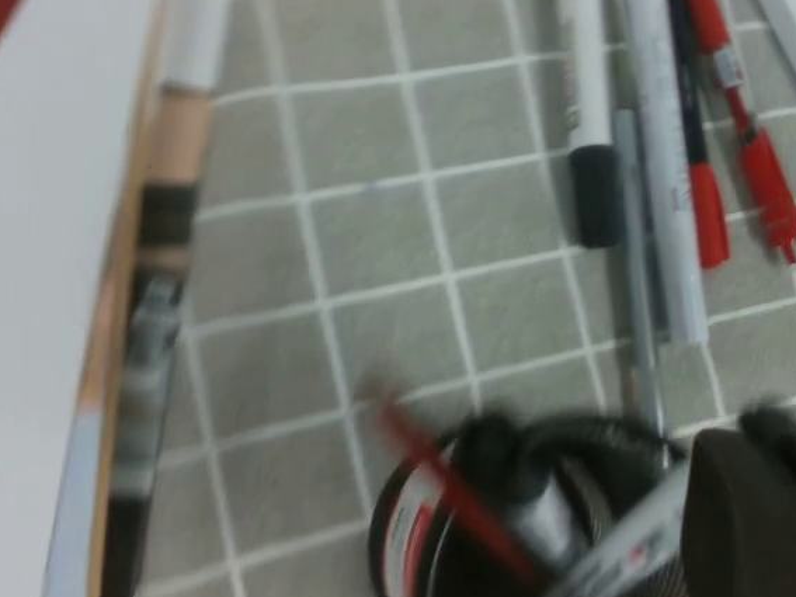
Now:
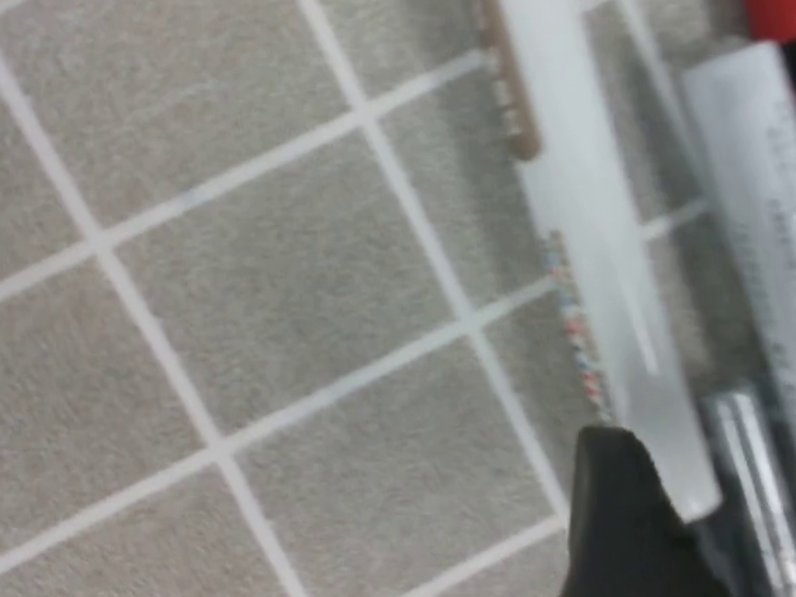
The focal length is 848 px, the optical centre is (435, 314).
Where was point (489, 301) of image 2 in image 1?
[530, 55]
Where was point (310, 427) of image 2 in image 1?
[445, 82]
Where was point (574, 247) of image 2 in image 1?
[575, 26]
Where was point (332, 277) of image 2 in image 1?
[468, 24]
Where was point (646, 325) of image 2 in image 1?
[597, 64]
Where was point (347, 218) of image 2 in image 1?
[480, 4]
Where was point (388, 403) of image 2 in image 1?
[479, 83]
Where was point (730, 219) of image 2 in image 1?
[635, 43]
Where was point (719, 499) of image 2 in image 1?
[614, 142]
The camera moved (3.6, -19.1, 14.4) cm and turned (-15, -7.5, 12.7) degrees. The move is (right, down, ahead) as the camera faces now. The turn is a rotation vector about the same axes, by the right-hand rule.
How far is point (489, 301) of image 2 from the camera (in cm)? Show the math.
In image 1: (530, 55)
Lens distortion: small
Without the rotation = (530, 55) rotated by (15, 7.5, -12.7) degrees = (568, -254)
Disparity in y = -254 − 301 = -555 px
Pixels from centre = -254 − 314 = -568 px
Depth = (focal length × move down − pixels from centre × move ahead) ÷ disparity = (848 × (-19.1) − (-568) × 14.4) ÷ (-555) = (-16196.8 − (-8179.2)) ÷ (-555) = -8017.6 ÷ (-555) = 14.4 cm
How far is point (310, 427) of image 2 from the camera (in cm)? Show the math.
In image 1: (445, 82)
Lens distortion: small
Without the rotation = (445, 82) rotated by (15, 7.5, -12.7) degrees = (480, -191)
Disparity in y = -191 − 427 = -618 px
Pixels from centre = -191 − 314 = -505 px
Depth = (focal length × move down − pixels from centre × move ahead) ÷ disparity = (848 × (-19.1) − (-505) × 14.4) ÷ (-618) = (-16196.8 − (-7272)) ÷ (-618) = -8924.8 ÷ (-618) = 14.4 cm
